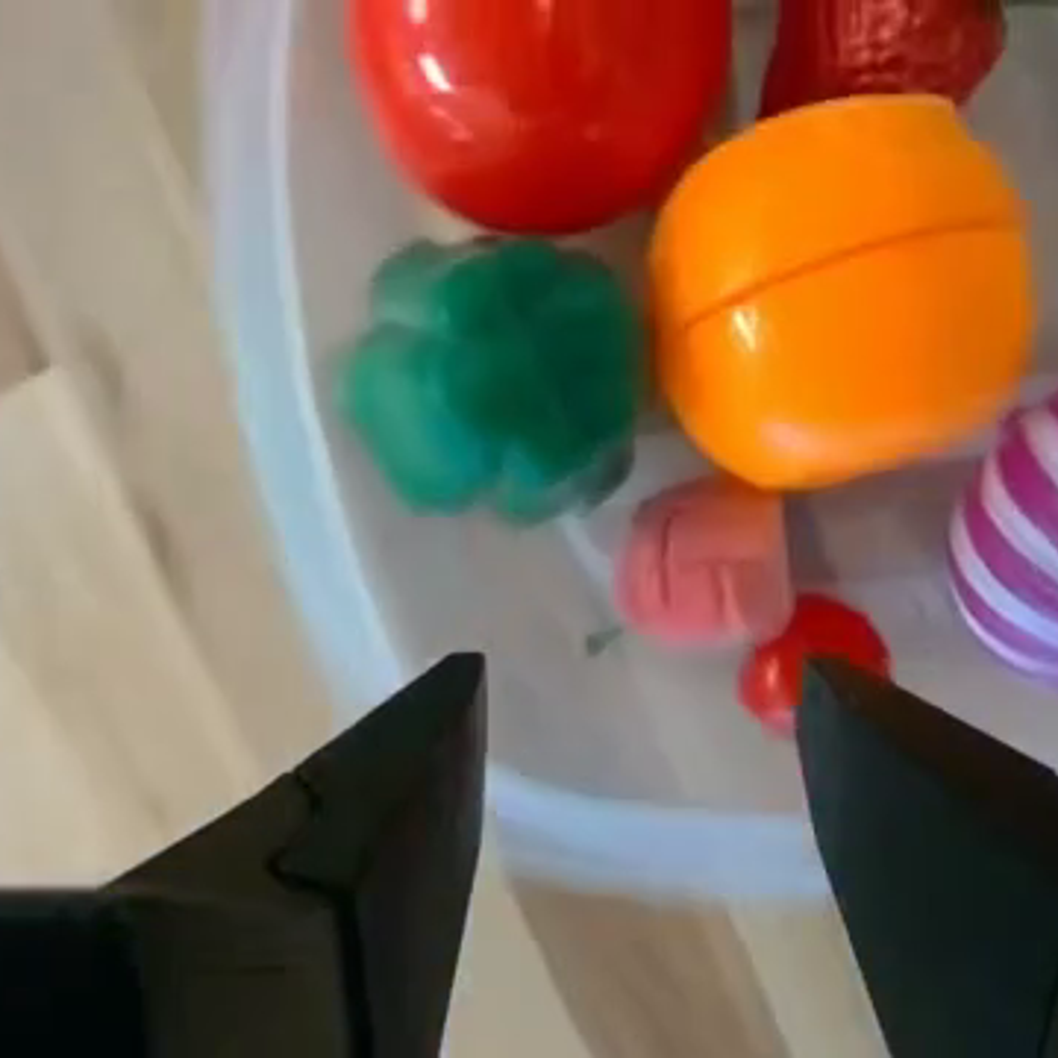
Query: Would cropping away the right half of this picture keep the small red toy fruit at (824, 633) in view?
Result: No.
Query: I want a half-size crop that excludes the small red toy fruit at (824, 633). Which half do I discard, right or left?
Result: Right.
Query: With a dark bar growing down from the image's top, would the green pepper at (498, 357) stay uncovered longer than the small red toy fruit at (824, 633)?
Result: No.
